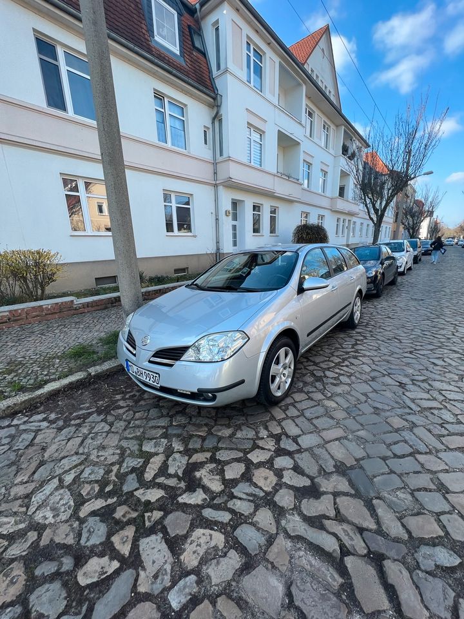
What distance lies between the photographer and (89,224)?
326 inches

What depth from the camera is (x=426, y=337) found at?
4664 millimetres

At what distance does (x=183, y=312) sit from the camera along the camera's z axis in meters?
2.86

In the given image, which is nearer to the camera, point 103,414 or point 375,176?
point 103,414

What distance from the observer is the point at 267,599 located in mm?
1329

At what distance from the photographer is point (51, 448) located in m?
2.37

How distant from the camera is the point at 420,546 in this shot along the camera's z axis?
1.53 meters

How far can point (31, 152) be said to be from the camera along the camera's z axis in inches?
275

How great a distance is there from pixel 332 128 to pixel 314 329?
2261 centimetres

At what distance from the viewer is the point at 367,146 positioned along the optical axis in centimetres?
1638

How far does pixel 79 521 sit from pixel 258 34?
16474 millimetres

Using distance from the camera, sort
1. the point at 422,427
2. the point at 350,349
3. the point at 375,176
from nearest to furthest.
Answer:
the point at 422,427
the point at 350,349
the point at 375,176

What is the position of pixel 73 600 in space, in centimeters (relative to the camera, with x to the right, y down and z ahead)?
(-80, 148, 135)

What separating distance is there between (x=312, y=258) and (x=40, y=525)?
3.86 metres

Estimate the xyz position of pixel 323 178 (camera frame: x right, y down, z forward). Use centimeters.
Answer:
(688, -984, 2009)

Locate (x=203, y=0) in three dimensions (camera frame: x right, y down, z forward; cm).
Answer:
(-111, -1198, 1034)

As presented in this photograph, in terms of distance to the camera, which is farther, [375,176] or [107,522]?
[375,176]

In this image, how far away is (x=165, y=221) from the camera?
1024 cm

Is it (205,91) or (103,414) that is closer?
(103,414)

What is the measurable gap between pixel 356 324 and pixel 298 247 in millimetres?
2290

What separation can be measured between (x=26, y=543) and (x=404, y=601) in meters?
2.11

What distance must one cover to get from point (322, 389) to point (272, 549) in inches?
73.4

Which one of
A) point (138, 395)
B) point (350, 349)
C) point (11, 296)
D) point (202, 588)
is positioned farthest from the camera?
point (11, 296)
